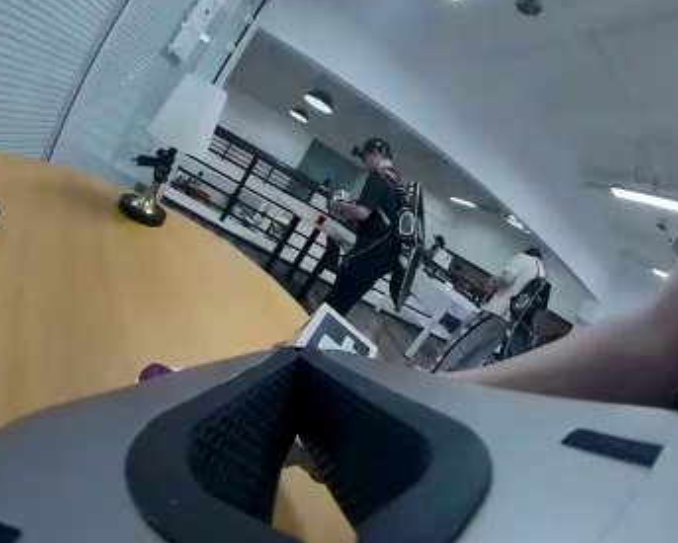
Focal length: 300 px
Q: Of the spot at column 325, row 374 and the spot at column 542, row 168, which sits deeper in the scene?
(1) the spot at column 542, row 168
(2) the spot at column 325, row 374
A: (1) the spot at column 542, row 168
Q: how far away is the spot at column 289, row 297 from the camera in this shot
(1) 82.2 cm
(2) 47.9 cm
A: (1) 82.2 cm
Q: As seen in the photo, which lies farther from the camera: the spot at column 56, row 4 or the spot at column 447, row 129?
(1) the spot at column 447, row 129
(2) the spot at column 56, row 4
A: (1) the spot at column 447, row 129
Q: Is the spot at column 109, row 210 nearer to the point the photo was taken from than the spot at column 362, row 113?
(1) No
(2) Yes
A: (2) Yes
